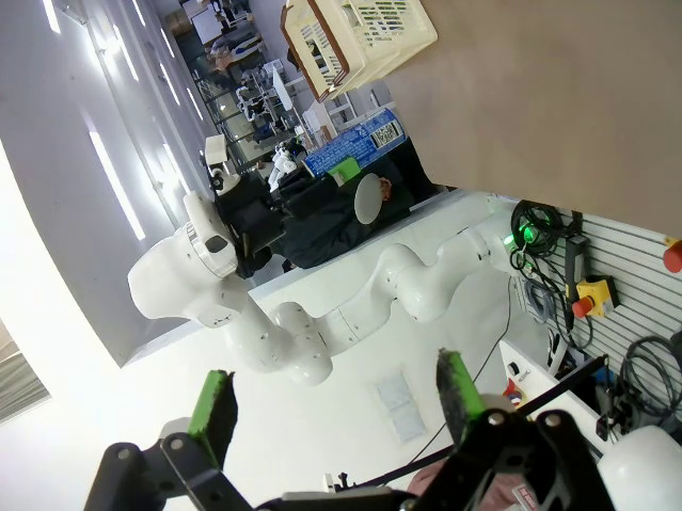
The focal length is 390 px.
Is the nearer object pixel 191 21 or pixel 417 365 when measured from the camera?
pixel 417 365

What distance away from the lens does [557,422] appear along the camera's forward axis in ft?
0.288

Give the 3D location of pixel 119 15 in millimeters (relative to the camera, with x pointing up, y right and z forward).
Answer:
(3735, -3412, 4374)

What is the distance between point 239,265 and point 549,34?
51.2 cm

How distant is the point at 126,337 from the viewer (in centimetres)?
205.6

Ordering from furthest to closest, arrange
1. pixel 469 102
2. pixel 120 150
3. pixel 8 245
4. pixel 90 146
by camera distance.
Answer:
pixel 120 150
pixel 90 146
pixel 8 245
pixel 469 102

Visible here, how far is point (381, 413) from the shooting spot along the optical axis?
1.722 m

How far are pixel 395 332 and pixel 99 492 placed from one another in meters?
1.634

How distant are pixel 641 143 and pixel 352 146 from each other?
14.43 inches

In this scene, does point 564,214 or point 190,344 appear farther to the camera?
point 190,344

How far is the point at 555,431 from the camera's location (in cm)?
8.5

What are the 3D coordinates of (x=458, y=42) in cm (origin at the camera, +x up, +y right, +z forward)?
(38.7, 21.2, 59.7)

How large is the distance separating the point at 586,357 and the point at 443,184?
0.638m

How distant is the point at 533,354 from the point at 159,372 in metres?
1.723

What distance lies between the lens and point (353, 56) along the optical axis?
0.624 meters

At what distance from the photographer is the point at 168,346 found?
1.741 meters

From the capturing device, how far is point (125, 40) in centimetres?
436.7

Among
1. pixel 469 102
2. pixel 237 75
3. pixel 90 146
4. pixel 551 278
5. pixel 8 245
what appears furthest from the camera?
pixel 237 75

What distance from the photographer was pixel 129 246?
2.714 metres

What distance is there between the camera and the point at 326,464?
1.729 meters

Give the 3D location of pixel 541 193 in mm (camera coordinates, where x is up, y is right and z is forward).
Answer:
(111, 354, 607)

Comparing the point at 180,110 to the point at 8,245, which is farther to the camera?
the point at 180,110

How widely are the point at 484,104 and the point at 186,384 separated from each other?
1.796 meters
